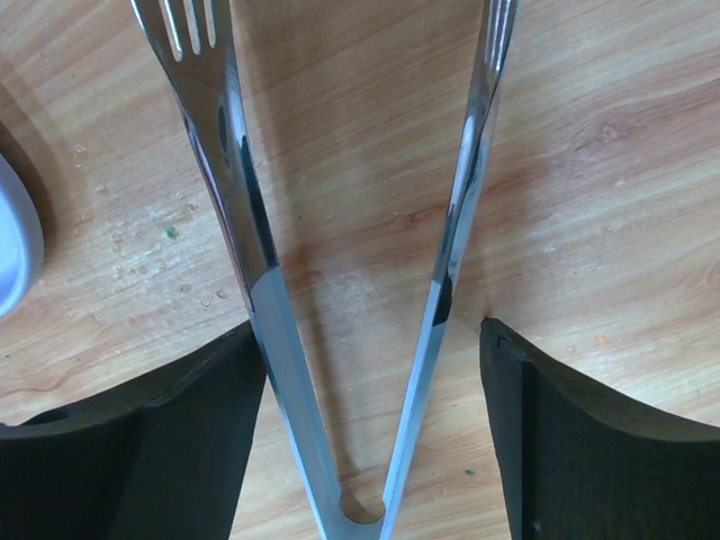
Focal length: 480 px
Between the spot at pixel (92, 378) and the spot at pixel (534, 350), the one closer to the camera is the spot at pixel (534, 350).
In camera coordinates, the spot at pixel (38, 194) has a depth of 0.14 m.
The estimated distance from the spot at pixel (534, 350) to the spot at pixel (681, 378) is 0.07 m.
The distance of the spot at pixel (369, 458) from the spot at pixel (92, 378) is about 0.10 m.
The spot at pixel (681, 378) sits 0.15 m from the camera.
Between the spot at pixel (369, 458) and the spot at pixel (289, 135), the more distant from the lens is the spot at pixel (369, 458).
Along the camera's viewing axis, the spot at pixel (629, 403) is 0.08 m out.
